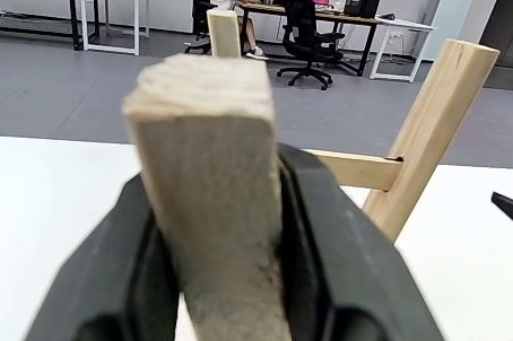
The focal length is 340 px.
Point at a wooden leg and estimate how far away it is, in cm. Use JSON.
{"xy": [459, 73], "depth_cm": 20.0}
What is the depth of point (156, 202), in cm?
6.4
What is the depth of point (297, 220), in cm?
6.1
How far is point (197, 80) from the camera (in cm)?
6.5
